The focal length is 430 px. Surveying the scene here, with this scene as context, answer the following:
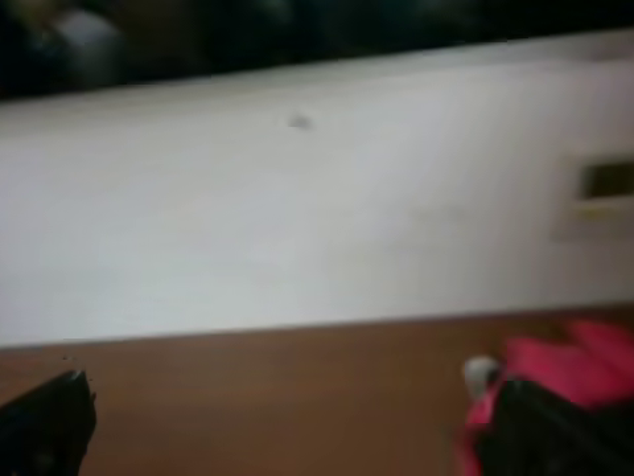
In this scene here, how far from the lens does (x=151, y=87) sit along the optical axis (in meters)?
0.510

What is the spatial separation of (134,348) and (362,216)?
1.341ft

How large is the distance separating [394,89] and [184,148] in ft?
0.914

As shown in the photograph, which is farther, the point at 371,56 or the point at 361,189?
the point at 361,189

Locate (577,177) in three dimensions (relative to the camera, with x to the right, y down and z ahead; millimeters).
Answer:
(354, -82, 600)

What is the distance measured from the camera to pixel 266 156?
56.8 cm

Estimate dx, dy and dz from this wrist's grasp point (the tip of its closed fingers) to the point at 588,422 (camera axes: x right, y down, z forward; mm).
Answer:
(50, -5, -23)

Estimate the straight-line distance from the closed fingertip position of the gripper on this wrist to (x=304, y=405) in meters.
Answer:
0.494

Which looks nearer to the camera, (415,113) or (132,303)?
(415,113)

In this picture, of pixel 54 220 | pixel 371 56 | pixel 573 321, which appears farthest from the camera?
pixel 573 321

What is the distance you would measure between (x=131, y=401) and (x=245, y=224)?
289 mm

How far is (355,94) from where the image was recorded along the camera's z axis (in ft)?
1.746

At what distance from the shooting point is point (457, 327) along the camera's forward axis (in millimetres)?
663

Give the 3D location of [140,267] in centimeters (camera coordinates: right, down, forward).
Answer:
(-27.3, 4.6, 64.7)

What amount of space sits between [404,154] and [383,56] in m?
0.130

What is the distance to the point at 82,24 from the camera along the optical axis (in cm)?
47.3

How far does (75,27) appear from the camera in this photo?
474mm

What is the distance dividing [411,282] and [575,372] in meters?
0.240

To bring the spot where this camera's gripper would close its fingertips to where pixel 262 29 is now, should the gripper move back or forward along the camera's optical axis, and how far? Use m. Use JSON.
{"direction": "forward", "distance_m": 0.391}

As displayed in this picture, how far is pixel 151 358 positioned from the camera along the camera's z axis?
0.635m

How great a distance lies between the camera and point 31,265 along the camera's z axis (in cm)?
63.4

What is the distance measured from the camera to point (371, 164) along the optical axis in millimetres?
582

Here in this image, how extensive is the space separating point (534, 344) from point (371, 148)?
33.8 cm

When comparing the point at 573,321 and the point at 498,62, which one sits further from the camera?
the point at 573,321

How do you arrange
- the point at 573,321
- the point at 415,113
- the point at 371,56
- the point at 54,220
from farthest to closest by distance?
the point at 573,321
the point at 54,220
the point at 415,113
the point at 371,56

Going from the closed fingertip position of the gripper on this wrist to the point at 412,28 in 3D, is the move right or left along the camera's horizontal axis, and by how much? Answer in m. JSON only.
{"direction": "right", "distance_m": 0.114}

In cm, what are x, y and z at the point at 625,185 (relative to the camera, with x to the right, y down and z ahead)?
(42.2, -7.2, 60.8)
